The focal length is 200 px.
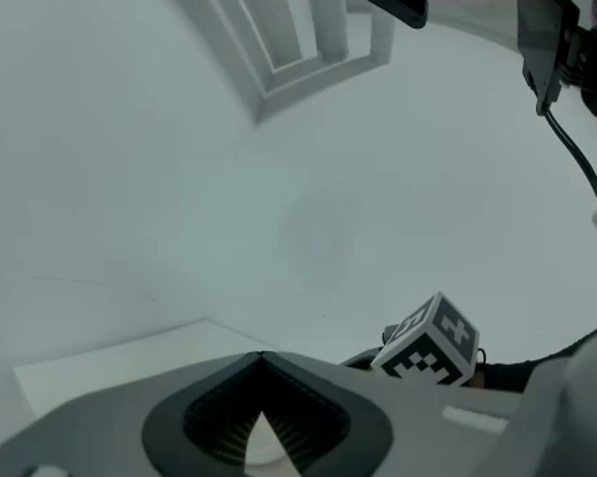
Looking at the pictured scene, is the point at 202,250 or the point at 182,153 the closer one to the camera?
the point at 182,153

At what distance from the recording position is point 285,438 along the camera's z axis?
0.077m

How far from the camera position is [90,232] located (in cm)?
25.2

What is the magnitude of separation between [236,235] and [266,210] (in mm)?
141

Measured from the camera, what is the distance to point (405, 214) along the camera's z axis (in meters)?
0.641

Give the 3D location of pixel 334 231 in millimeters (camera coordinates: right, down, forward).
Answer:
(117, -25, 669)

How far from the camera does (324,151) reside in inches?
28.43

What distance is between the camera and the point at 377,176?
675 millimetres

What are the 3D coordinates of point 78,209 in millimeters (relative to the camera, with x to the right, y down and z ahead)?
(-358, -59, 224)

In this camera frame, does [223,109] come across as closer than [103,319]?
No

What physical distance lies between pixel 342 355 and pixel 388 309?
20.6cm

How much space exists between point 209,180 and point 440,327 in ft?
2.082

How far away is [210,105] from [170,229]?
38.1 centimetres

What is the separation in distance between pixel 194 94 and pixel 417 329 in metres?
0.645

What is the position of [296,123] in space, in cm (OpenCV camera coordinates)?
(0.2, -45.1, 76.2)

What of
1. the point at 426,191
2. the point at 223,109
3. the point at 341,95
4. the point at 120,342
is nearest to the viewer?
the point at 120,342

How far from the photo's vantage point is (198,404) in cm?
5.4

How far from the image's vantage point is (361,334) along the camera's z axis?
0.601 m

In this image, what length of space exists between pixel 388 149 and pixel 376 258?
38.1 cm

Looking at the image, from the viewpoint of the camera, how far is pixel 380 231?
2.116ft

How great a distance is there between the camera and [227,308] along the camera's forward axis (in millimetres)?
682

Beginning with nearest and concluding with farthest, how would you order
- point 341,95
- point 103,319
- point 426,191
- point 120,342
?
1. point 103,319
2. point 120,342
3. point 426,191
4. point 341,95
